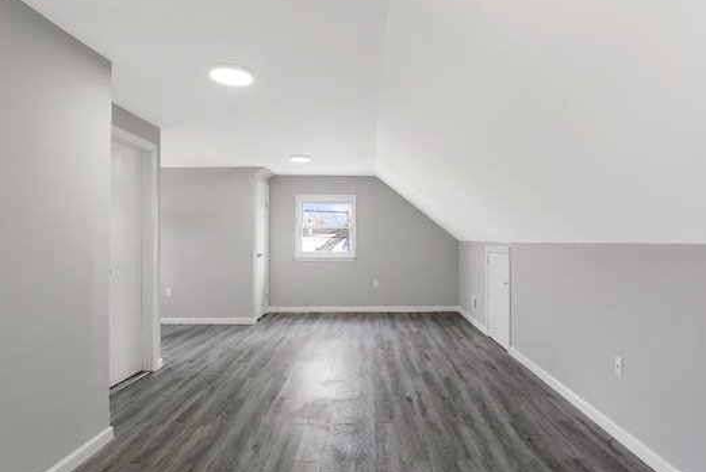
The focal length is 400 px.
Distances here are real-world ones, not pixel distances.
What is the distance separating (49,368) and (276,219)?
4.62 metres

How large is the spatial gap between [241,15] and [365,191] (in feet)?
15.5

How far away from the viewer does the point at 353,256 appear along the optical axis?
21.2 ft

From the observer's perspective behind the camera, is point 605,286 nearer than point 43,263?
No

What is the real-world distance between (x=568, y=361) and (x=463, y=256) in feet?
11.1

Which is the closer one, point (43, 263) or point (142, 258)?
point (43, 263)

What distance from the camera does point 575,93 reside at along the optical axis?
1383mm

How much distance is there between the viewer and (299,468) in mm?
2098

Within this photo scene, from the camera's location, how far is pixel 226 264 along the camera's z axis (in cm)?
575

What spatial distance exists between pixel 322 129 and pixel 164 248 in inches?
137

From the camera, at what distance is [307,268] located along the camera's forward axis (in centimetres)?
648

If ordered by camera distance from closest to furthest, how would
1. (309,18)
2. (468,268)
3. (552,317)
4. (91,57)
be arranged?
(309,18) → (91,57) → (552,317) → (468,268)

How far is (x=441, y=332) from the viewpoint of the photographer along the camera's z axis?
507 centimetres

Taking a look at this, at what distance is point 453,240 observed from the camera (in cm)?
648

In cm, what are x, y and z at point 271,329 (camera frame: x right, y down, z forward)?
(-105, 121, 536)

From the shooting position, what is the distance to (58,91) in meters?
2.04

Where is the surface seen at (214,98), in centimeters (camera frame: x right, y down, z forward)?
(-97, -98, 289)

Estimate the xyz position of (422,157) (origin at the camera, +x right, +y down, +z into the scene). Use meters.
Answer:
(0.61, -0.68, 3.42)

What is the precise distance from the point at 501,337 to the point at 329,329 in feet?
7.03

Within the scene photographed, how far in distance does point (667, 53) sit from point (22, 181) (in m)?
2.42

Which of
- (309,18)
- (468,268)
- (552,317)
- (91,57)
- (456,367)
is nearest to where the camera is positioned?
(309,18)

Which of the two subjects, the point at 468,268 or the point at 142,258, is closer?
the point at 142,258

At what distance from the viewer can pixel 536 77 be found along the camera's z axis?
1.46 m
